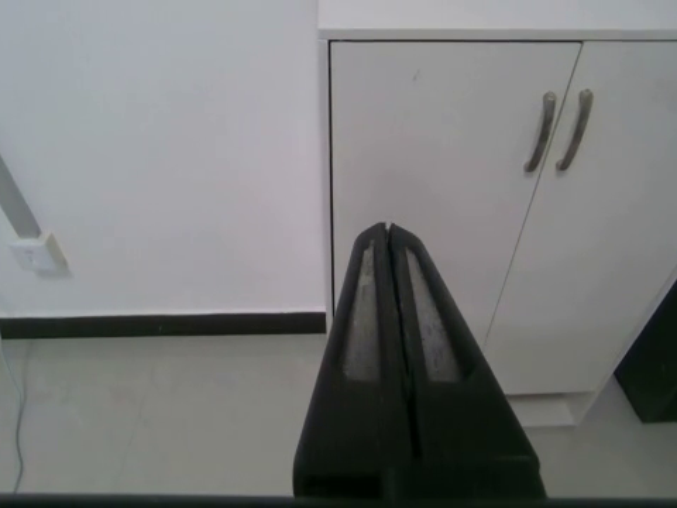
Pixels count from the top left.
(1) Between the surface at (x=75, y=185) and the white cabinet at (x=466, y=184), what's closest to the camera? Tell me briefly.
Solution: the white cabinet at (x=466, y=184)
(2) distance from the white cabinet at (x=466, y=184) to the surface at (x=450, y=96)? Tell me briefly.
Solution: Just about 114 mm.
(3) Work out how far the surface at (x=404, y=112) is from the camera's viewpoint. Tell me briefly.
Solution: It's roughly 478 mm from the lens.
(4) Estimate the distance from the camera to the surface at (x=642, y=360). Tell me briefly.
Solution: Depth: 964 mm.
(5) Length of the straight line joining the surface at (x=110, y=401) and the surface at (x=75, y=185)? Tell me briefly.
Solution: Roughly 479 mm.
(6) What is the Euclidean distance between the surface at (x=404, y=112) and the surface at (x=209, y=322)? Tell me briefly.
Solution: About 801 mm, straight-line.
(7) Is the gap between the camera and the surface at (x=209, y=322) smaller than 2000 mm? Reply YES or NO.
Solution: YES
